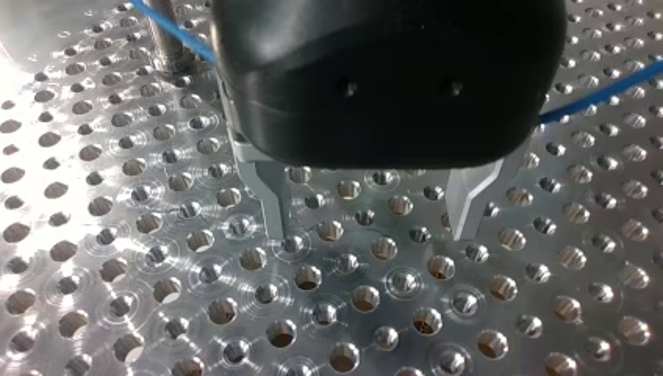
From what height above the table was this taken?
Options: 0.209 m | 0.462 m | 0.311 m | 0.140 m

0.140 m

